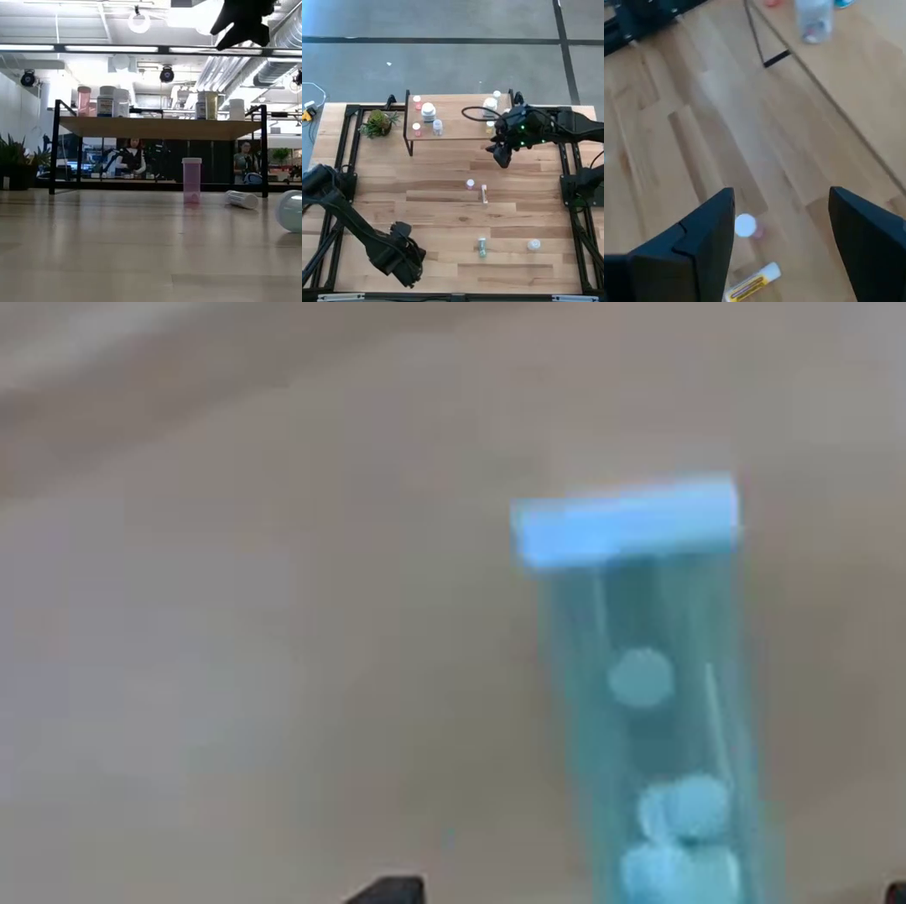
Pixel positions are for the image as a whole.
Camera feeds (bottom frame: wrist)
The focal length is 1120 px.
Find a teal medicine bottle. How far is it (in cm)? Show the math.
Position in the image: (660, 768)
Endpoints: (570, 758), (750, 739)
Size in pixels = sqrt((750 - 570)^2 + (758 - 739)^2) = 181 px
Real size ≈ 2.5 cm
Depth = focal length * real size / size in pixels = 1120 * 2.5 / 181 = 15.5 cm
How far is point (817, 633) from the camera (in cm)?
15.1
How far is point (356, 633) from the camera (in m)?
0.16
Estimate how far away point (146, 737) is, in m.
0.16
